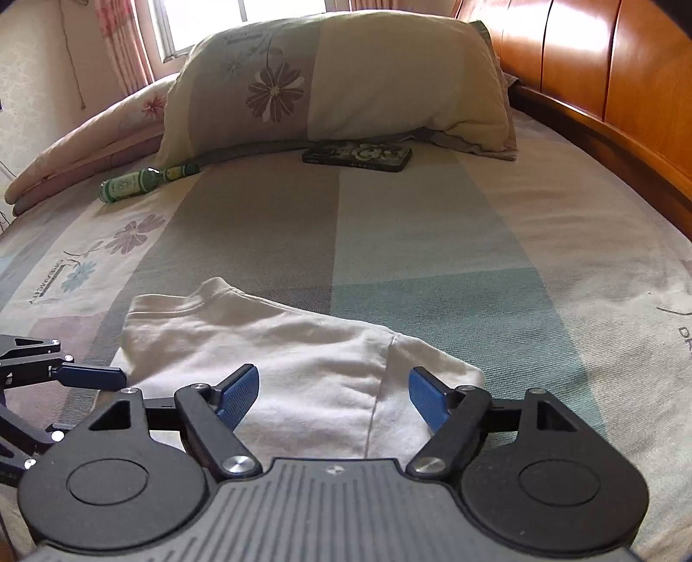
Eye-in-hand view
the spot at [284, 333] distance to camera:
0.215 m
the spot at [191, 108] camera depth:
0.481 m
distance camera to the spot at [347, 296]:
0.246 m
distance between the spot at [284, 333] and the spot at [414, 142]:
0.418 m
